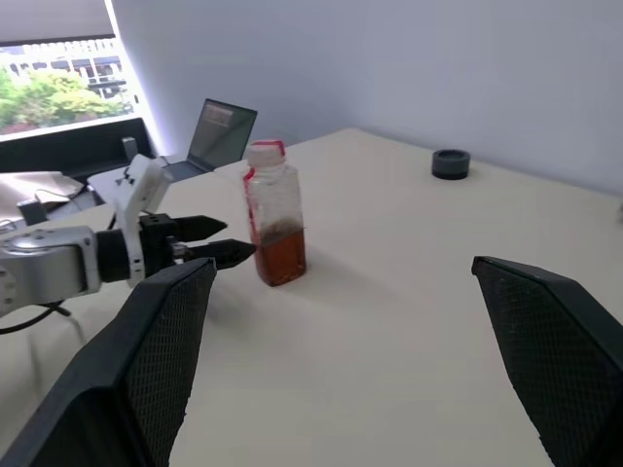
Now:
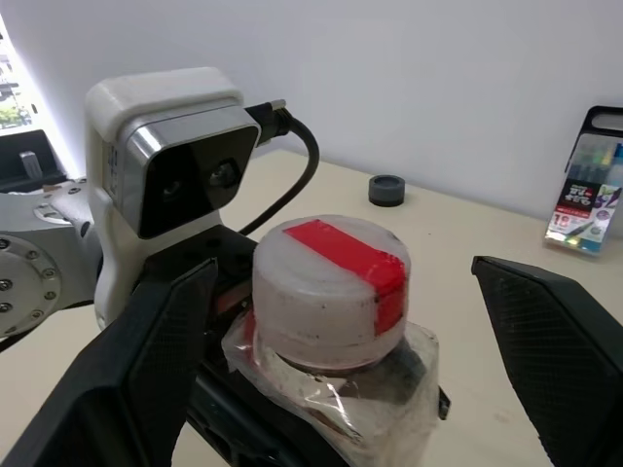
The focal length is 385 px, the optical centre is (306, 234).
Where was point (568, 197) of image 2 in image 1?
out of view
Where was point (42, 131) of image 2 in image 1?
[141, 119]
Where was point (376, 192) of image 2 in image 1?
[438, 164]
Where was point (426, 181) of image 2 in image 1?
[495, 157]
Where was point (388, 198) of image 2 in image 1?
[451, 171]
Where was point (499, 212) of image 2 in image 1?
[574, 188]
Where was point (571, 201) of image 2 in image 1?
out of view
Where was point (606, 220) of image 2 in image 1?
out of view
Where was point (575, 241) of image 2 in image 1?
out of view
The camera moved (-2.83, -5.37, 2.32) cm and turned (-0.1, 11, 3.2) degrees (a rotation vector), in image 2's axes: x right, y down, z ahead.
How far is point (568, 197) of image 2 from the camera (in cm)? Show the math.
In image 1: out of view, so can't triangulate
Depth by eye: about 49.6 cm
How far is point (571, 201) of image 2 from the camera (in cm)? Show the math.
In image 1: out of view, so can't triangulate
Depth by eye: about 49.3 cm
